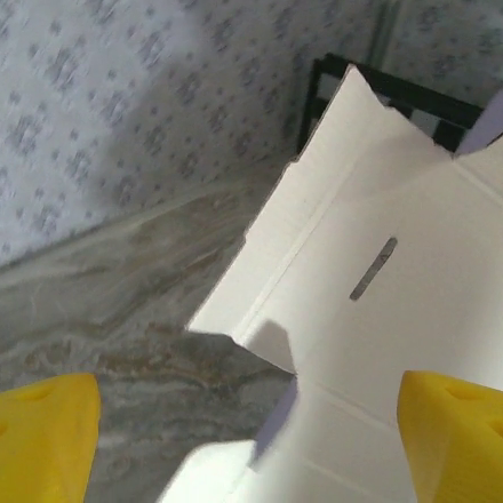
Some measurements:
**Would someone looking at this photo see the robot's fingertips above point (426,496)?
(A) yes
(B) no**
(A) yes

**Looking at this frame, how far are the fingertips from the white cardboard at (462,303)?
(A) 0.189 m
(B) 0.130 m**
(A) 0.189 m

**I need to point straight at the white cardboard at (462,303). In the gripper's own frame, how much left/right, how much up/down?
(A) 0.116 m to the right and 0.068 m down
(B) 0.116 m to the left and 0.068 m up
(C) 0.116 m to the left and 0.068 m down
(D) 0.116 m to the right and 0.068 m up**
(A) 0.116 m to the right and 0.068 m down

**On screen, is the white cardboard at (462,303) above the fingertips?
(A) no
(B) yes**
(B) yes

